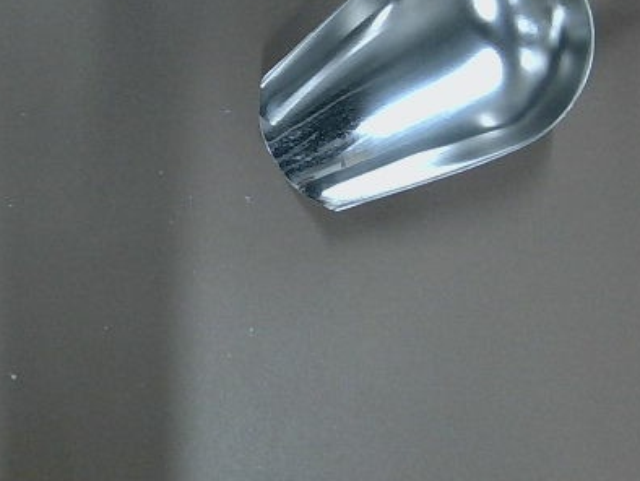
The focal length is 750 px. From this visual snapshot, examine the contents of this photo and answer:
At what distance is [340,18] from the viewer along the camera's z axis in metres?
0.332

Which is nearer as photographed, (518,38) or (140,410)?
(518,38)

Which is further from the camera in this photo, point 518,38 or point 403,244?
point 403,244

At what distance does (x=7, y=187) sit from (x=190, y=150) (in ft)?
0.300

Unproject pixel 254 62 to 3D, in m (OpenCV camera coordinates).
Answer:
(-0.031, -0.085, 0.354)

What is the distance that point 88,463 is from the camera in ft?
1.206

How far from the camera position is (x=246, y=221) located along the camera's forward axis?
361 millimetres

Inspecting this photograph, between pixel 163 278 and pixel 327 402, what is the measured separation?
99 millimetres

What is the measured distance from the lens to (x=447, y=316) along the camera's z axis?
372mm

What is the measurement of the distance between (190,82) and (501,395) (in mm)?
212

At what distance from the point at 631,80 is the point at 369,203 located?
0.448ft

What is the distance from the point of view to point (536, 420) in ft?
1.247

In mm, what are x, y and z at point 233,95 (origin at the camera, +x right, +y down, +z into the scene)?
(-42, -70, 355)

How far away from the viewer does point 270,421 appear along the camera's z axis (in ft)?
1.219

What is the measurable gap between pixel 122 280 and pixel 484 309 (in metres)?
0.175

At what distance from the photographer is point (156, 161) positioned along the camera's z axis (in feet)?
1.166

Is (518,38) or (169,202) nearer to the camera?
(518,38)

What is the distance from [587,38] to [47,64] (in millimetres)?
243

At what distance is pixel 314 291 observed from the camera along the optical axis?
36.7cm

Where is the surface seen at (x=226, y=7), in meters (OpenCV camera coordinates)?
(-0.044, -0.112, 0.351)

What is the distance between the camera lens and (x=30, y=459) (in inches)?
14.39
